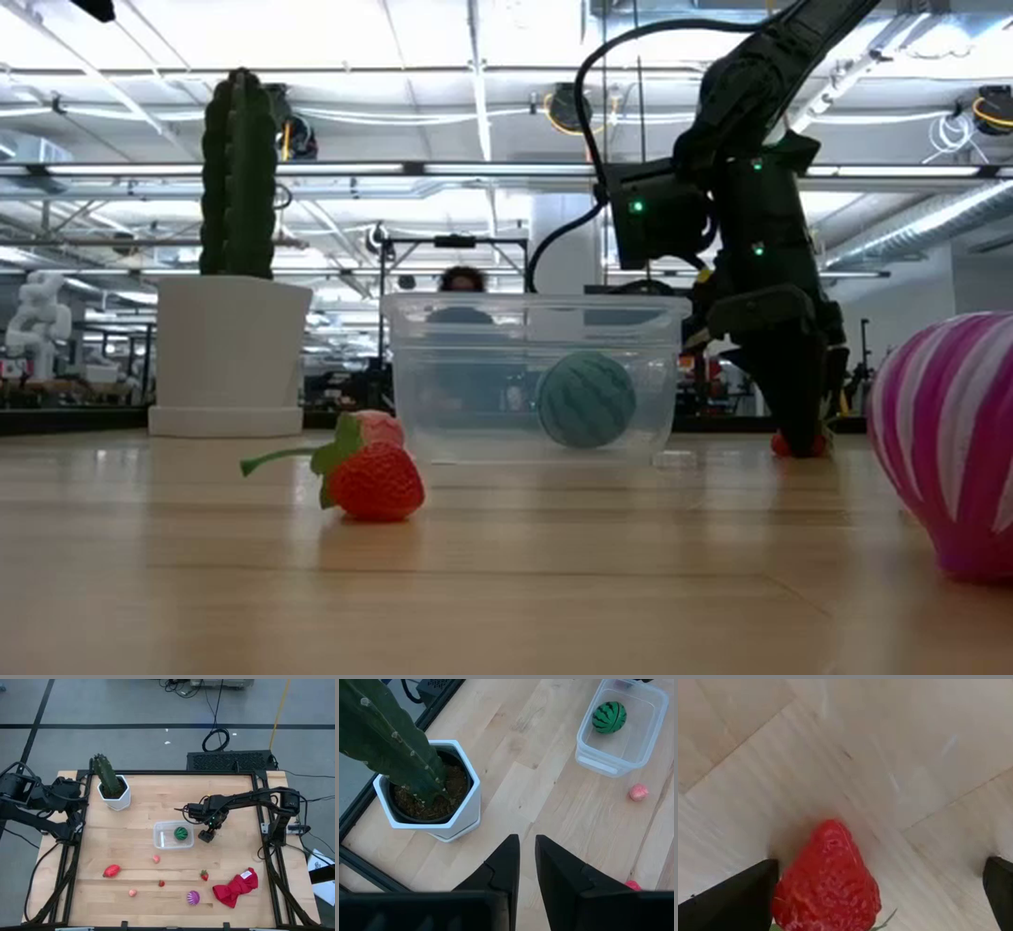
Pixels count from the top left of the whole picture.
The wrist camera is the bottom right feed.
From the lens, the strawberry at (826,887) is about 0.09 metres away.
